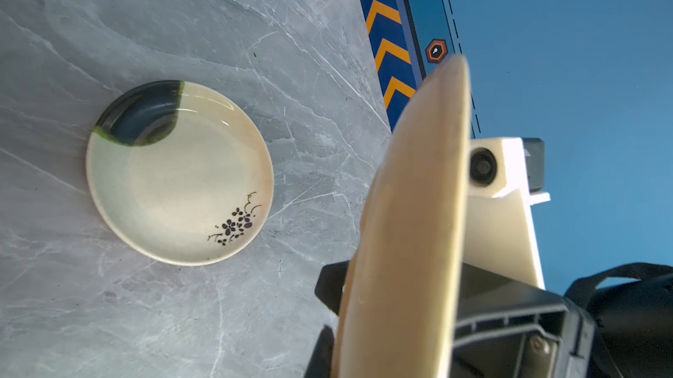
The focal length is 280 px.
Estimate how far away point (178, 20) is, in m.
0.277
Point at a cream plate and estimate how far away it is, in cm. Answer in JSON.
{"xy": [178, 155], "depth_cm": 25.5}
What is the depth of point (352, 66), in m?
0.510
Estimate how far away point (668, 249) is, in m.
0.427
